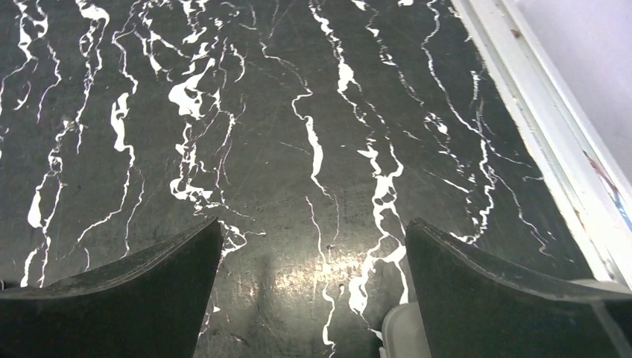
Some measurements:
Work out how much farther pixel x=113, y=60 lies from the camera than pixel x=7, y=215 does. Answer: About 5.1 centimetres
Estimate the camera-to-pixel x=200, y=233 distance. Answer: About 12.2 centimetres
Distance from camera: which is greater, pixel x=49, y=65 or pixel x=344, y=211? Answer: Pixel x=49, y=65
